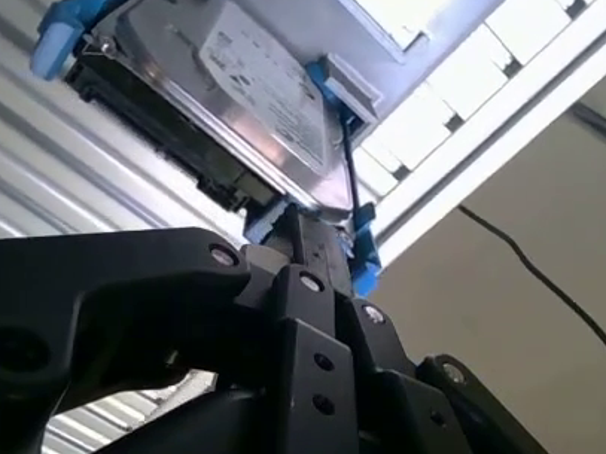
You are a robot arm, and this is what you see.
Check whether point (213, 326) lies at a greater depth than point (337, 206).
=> no
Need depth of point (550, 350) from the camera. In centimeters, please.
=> 153.9 cm
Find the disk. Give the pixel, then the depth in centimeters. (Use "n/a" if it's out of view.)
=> (244, 79), 21.2 cm
